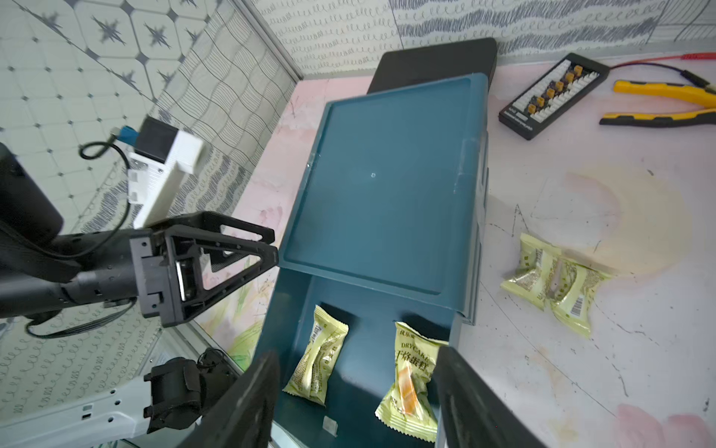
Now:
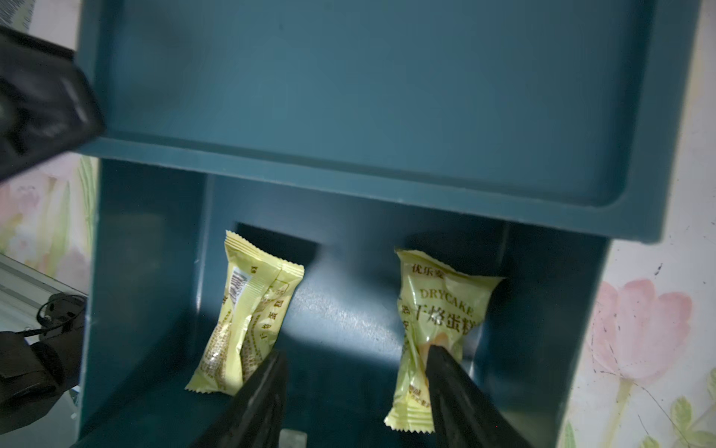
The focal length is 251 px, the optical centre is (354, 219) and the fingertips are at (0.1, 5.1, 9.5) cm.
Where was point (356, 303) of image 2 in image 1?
[373, 352]
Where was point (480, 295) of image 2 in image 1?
[432, 350]
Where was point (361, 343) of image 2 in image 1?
[373, 374]
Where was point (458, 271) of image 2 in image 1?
[422, 336]
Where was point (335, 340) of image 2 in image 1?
[360, 372]
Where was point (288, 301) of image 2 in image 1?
[340, 348]
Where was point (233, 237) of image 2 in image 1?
[318, 308]
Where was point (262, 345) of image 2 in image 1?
[323, 372]
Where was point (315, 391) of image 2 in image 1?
[346, 399]
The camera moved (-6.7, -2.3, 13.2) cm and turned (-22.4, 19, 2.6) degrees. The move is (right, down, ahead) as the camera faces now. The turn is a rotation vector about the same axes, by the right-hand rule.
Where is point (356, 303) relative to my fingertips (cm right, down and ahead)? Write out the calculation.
In image 1: (373, 352)
Lens distortion: small
With the camera's turn undone = (373, 352) rotated by (22.4, -19, -2.6) degrees = (293, 245)
Disparity in x = 293 - 356 = -63 px
Pixels from centre = 293 - 354 = -61 px
Depth = (focal length · move right - pixels from centre · move ahead) / disparity = (251 · (-6.7) - (-61) · 13.2) / (-63) = (-1681.7 - (-805.2)) / (-63) = -876.5 / (-63) = 13.9 cm
Right of the camera ≈ 0.1 cm
Down from the camera ≈ 4.3 cm
From the fingertips = (right, down, depth) - fingertips = (0.1, 4.3, 13.9) - (0.1, 5.1, 9.5) = (0.0, -0.8, 4.4) cm
Between the fingers? no
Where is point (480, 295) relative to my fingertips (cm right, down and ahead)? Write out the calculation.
In image 1: (432, 350)
Lens distortion: small
With the camera's turn undone = (432, 350) rotated by (22.4, -19, -2.6) degrees = (345, 237)
Disparity in x = 345 - 480 = -135 px
Pixels from centre = 345 - 354 = -9 px
Depth = (focal length · move right - pixels from centre · move ahead) / disparity = (251 · (-6.7) - (-9) · 13.2) / (-135) = (-1681.7 - (-118.8)) / (-135) = -1562.9 / (-135) = 11.6 cm
Right of the camera ≈ 5.9 cm
Down from the camera ≈ 3.3 cm
From the fingertips = (right, down, depth) - fingertips = (5.9, 3.3, 11.6) - (0.1, 5.1, 9.5) = (5.8, -1.8, 2.1) cm
Between the fingers? no
